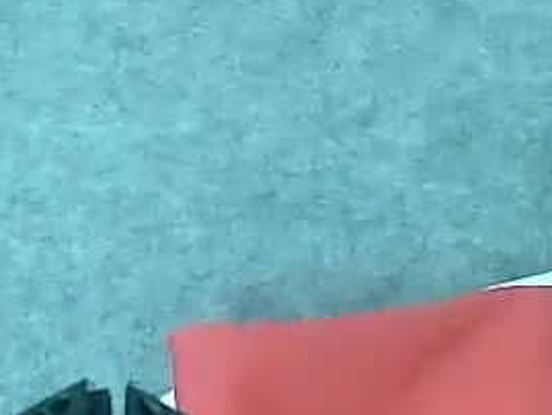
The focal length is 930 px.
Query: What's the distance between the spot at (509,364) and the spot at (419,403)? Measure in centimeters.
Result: Roughly 2.7 cm.
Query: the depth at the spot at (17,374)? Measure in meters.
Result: Roughly 0.300 m.
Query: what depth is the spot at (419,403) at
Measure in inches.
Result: Roughly 10.5 in.
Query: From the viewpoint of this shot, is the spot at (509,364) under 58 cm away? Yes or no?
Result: Yes.
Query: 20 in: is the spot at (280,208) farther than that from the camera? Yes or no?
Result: No.
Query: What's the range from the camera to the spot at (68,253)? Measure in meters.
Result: Roughly 0.311 m.
